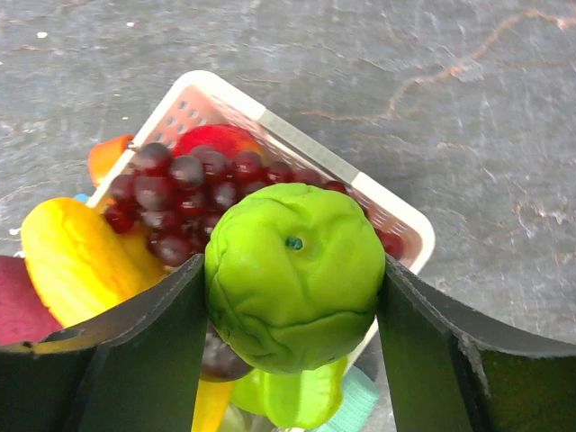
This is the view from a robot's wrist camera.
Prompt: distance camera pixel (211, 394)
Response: 226 mm.

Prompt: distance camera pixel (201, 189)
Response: 241 mm.

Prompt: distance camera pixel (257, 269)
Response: 112 mm.

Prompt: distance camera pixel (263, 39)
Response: 363 mm.

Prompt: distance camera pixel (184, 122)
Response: 302 mm.

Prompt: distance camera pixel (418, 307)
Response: 93 mm.

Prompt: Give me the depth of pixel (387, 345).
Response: 124 mm.

